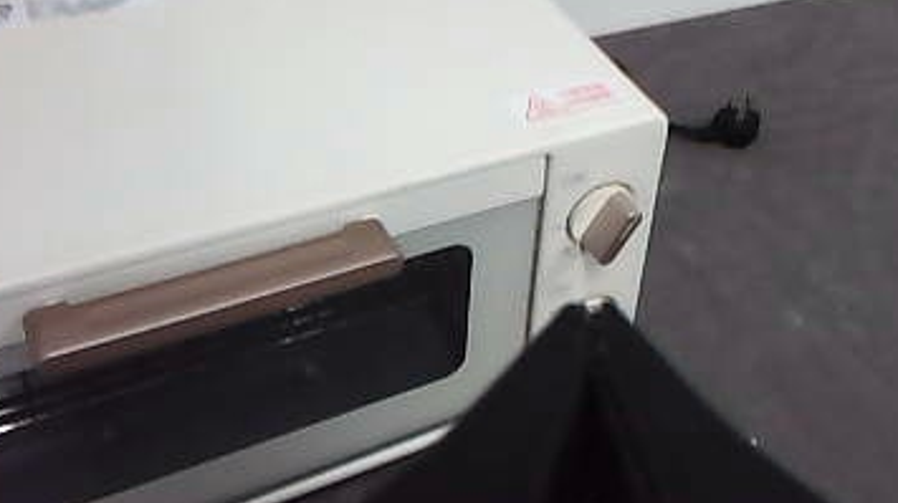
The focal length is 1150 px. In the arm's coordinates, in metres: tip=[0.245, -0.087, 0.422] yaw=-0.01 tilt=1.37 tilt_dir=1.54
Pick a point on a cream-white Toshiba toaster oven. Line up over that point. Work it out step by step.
Cream-white Toshiba toaster oven: at (188, 137)
Going straight down, the gripper lands: below the image
Gap right in the image ≈ -0.152 m
Gap up in the image ≈ 0.315 m
Image right, in the arm's axes = (cos(yaw), sin(yaw)) = (cos(-0.01), sin(-0.01)) = (1.000, -0.010)
Image up, in the arm's axes = (-sin(yaw), cos(yaw)) = (0.010, 1.000)
Move = gap right × image right + gap up × image up = -0.152 × (1.000, -0.010) + 0.315 × (0.010, 1.000) = (-0.149, 0.317) m
New position = tip + move = (0.245, -0.087) + (-0.149, 0.317) = (0.096, 0.230) m
Distance to move = √((-0.149)² + 0.317²) = 0.350 m
Lined up already (within 0.02 m)? 0.350 ≥ 0.02, so no
